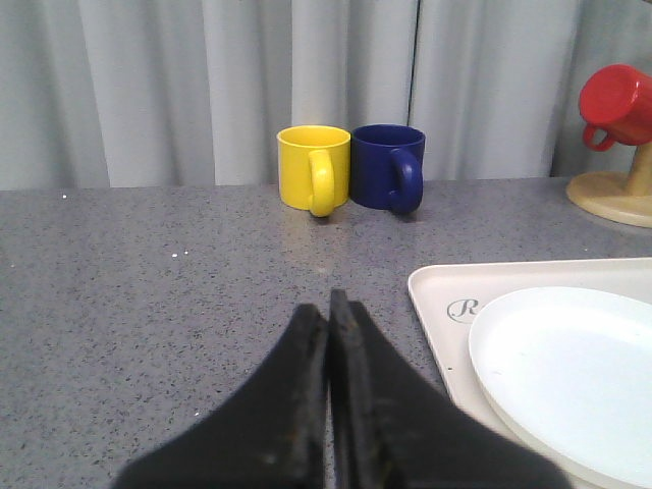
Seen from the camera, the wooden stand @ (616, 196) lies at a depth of 61.6cm.
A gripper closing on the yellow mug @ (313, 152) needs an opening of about 8.5cm.
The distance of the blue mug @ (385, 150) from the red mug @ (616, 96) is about 23.9cm.
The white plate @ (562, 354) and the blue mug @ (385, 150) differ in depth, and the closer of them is the white plate.
